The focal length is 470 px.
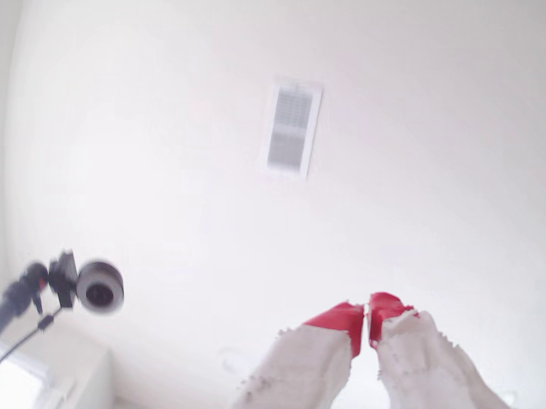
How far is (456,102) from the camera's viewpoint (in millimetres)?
654

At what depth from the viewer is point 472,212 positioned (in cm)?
70.6

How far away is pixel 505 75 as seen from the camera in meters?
0.618

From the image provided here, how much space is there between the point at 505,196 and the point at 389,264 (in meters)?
0.229

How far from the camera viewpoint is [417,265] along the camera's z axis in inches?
29.82

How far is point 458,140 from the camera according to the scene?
0.673m

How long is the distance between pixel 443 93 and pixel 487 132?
9.4 cm

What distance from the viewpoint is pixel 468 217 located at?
0.709 meters

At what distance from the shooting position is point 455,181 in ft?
2.285

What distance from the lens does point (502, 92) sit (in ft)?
2.063

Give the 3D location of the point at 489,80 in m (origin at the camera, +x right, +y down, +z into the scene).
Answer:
(0.324, -0.194, 0.629)

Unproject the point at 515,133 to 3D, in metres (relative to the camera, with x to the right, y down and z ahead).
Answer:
(0.376, -0.116, 0.645)

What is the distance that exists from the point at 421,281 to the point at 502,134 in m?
0.289

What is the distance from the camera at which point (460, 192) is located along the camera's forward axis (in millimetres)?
699

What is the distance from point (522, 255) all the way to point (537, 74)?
314 mm

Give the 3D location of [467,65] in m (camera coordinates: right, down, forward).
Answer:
(0.288, -0.215, 0.630)
